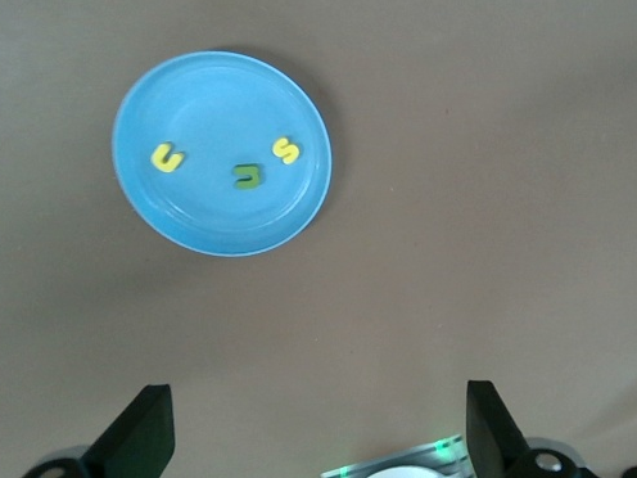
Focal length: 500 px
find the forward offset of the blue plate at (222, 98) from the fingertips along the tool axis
Estimated 30 centimeters.

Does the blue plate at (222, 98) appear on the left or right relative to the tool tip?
Easy: left.

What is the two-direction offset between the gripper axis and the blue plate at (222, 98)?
The gripper should go 11 centimeters left and 13 centimeters up.

